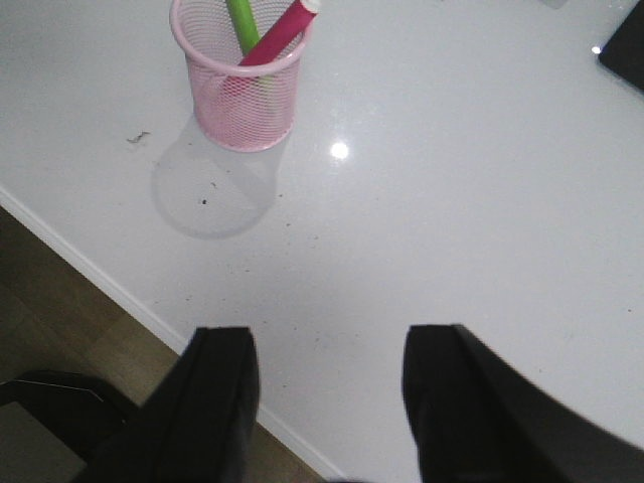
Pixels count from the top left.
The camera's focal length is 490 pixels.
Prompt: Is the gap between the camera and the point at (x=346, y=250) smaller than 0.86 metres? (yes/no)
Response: Yes

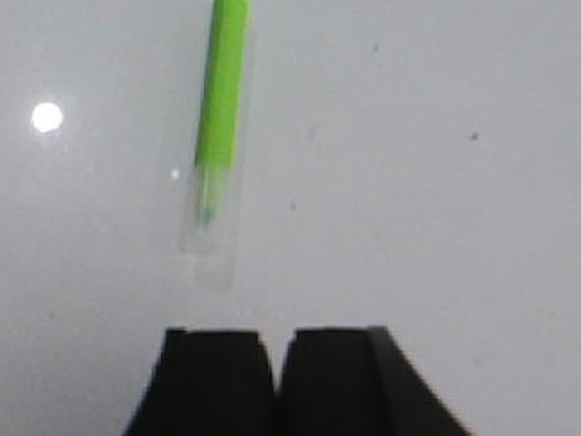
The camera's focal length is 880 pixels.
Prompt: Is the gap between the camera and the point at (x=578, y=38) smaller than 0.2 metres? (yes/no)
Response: No

